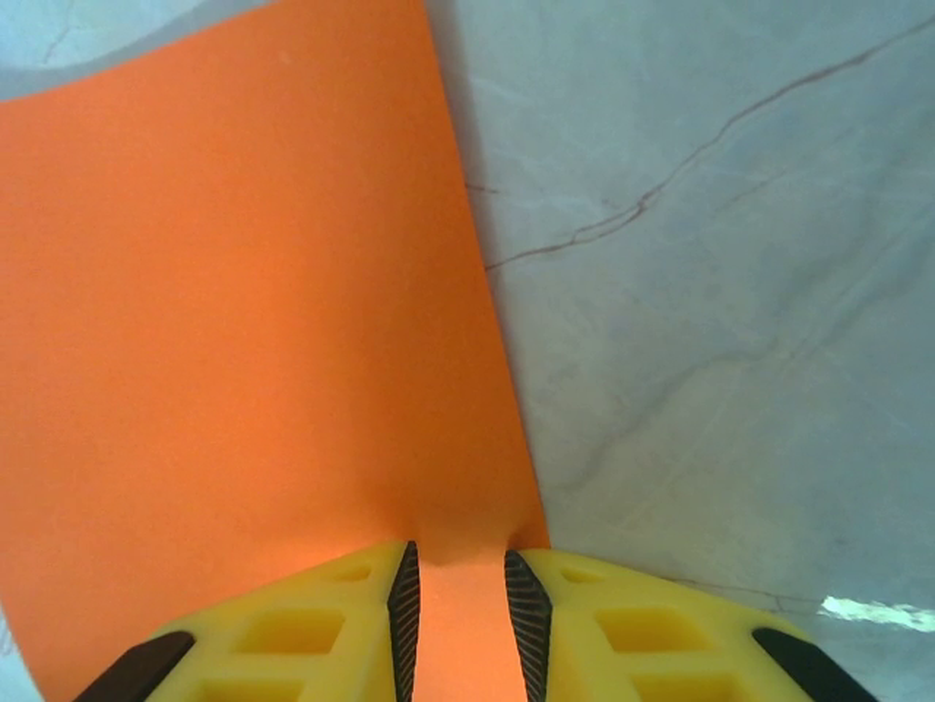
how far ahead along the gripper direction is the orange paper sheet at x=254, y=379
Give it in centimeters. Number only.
1.2
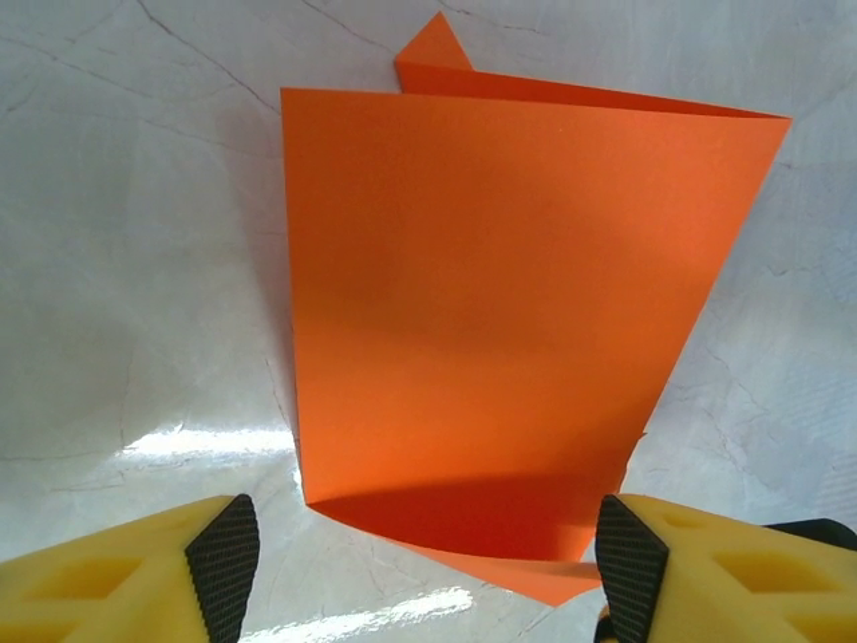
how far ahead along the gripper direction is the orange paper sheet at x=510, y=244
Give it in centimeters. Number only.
4.8
